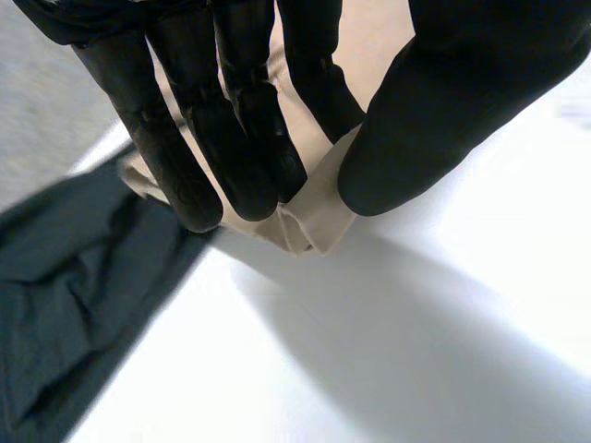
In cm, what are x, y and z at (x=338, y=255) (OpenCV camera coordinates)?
(2.5, 1.8, 21.2)

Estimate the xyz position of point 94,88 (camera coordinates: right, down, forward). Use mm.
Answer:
(-336, -228, 599)

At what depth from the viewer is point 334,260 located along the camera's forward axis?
0.693 feet

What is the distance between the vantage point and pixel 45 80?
556 mm

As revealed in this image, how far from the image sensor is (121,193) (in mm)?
327

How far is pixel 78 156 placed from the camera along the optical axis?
0.62 metres

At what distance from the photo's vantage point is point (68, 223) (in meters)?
0.32

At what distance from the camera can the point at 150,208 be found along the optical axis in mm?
307

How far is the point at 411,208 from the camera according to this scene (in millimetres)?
207

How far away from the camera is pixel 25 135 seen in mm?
567

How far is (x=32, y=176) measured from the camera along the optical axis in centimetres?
59.4
